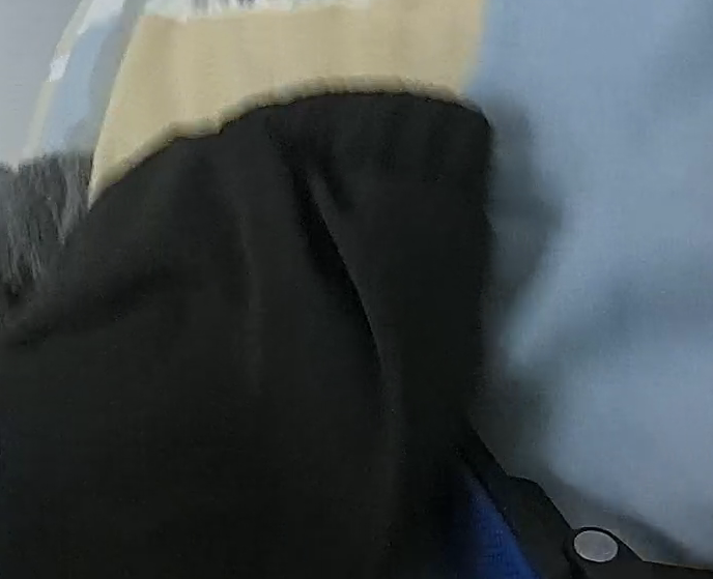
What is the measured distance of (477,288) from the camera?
0.12 m

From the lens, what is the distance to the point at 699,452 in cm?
8.4

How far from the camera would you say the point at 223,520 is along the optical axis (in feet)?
0.34

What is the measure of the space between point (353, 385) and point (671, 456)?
0.178 feet

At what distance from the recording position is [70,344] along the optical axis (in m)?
0.12

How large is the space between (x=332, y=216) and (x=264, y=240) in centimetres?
1.4

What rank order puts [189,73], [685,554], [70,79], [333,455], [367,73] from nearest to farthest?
[685,554], [333,455], [367,73], [189,73], [70,79]

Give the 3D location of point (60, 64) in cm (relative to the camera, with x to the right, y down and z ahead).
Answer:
(-29.7, -23.2, 57.3)

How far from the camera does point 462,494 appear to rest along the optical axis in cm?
9.9

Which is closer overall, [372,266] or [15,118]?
[372,266]

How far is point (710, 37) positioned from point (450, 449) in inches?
3.33

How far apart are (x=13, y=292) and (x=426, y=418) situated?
266 mm

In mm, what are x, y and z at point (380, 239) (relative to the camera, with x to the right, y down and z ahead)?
(4, -9, 113)

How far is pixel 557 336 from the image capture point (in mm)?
108

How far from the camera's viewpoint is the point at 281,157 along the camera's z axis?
12.7 centimetres

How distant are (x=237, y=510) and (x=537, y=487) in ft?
0.16

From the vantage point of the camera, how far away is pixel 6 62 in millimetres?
1356

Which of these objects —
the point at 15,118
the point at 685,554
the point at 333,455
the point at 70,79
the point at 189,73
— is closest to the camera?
the point at 685,554

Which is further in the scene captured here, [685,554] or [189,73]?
[189,73]

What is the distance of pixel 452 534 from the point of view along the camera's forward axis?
10.3 centimetres

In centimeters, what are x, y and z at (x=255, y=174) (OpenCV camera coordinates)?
(-2.0, -2.3, 12.7)
